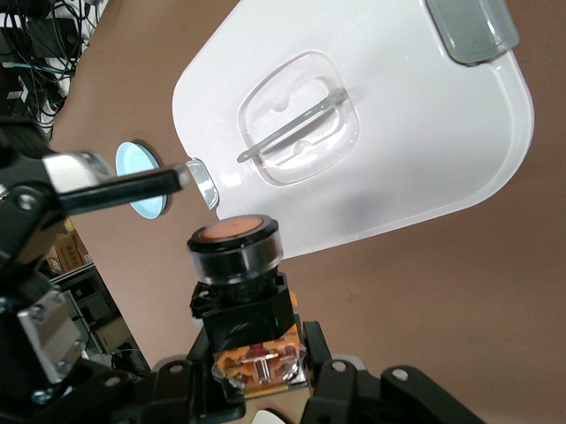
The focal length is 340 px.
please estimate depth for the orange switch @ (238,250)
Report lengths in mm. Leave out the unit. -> 116
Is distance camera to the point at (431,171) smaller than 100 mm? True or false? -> False.
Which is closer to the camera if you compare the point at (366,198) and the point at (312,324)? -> point at (312,324)
